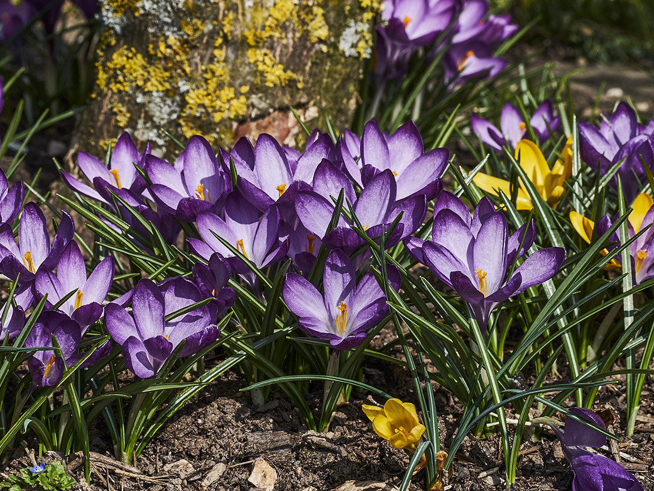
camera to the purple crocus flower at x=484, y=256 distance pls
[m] Its depth is about 0.473 m.
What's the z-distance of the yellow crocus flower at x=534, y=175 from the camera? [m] It's roughly 0.578 m from the lens.
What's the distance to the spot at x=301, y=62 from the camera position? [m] Roughly 0.691 m.
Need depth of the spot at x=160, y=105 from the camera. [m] Its depth is about 0.675 m.
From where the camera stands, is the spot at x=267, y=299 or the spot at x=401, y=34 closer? The spot at x=267, y=299 is nearer.
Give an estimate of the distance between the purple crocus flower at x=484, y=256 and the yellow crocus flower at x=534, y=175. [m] 0.120 m or so.
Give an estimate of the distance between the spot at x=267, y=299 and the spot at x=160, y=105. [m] Looks like 0.214 m.
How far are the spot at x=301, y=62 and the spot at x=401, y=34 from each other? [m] It comes to 0.074 m.
